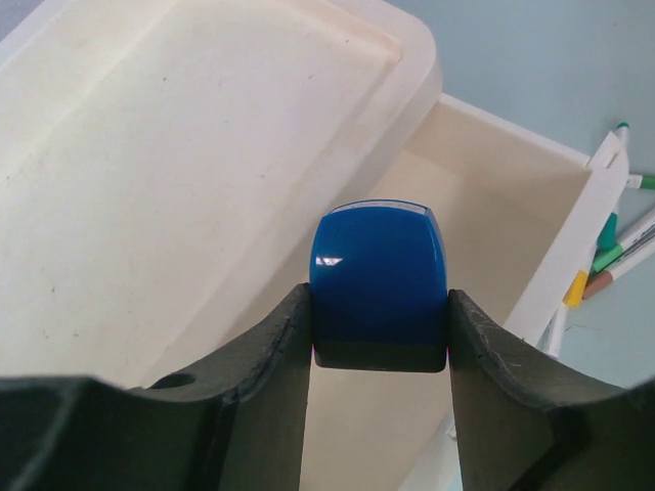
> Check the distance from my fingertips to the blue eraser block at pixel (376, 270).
2 centimeters
